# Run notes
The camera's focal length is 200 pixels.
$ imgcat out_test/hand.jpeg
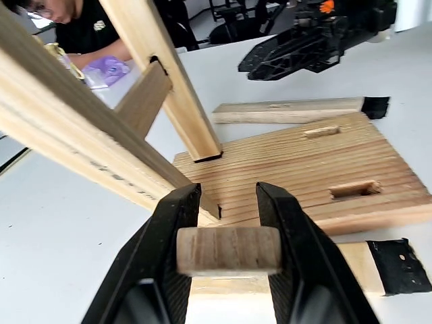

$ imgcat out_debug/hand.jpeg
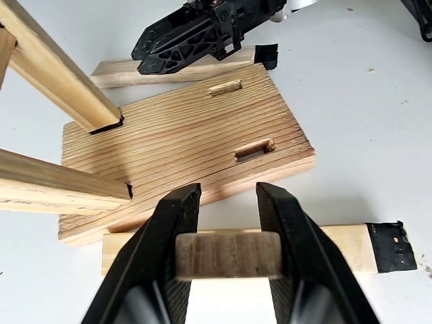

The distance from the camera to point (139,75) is 25.9 cm.
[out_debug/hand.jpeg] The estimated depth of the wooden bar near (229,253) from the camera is 6.2 cm.
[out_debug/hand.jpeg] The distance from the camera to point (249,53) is 24.7 cm.
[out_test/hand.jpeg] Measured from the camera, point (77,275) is 20.9 cm away.
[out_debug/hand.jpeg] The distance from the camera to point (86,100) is 18.0 cm.
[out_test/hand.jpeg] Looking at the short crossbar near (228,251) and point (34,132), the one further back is point (34,132).
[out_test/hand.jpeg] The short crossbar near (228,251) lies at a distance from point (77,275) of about 22.4 cm.
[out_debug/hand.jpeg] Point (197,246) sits 6.3 cm from the camera.
